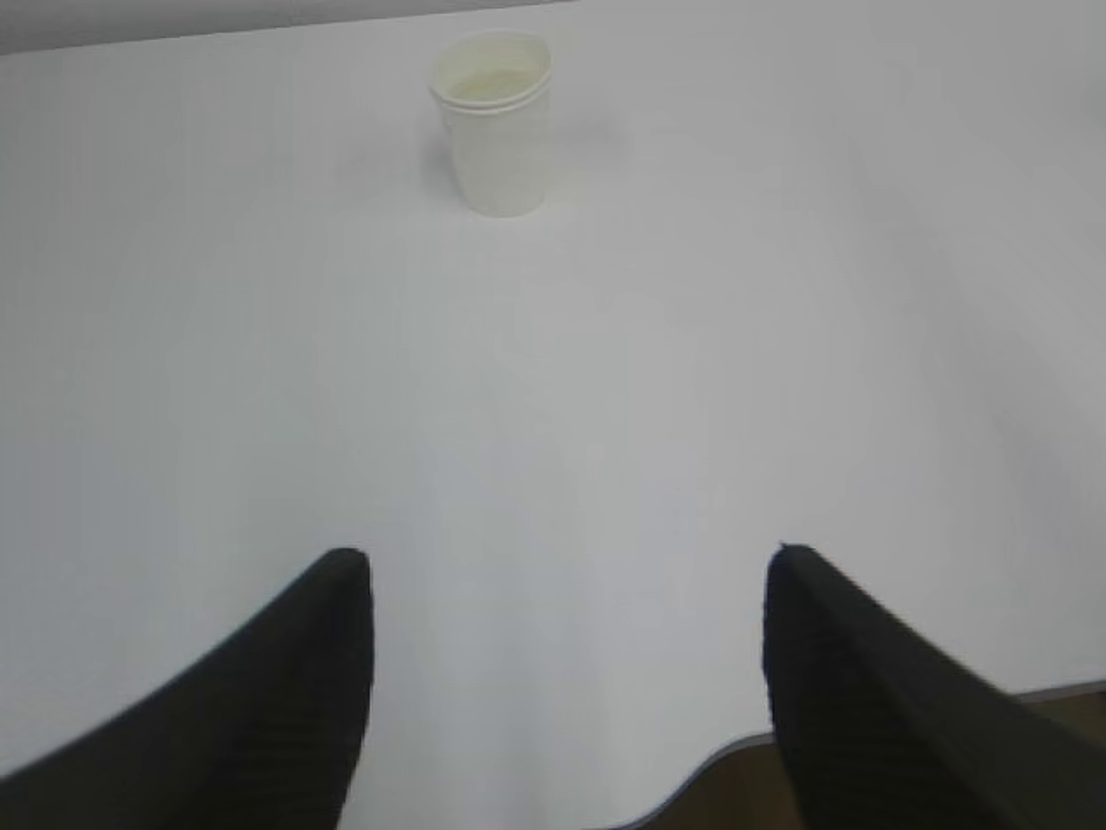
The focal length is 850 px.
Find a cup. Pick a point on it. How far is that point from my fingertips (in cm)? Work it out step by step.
Where the fingertips would meet: pixel (569, 610), depth ≈ 12.0 cm
Cup: pixel (489, 82), depth ≈ 50.3 cm
Ahead = object depth - fingertip depth = 50.3 - 12.0 = 38.3 cm
Right of the fingertips ≈ -3.9 cm
Down from the fingertips ≈ -21.1 cm
Distance = √(ahead² + right² + down²) = √(38.3² + (-3.9)² + (-21.1)²) = 43.9 cm
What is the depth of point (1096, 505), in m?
0.389
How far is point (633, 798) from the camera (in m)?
0.319
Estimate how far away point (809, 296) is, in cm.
47.4
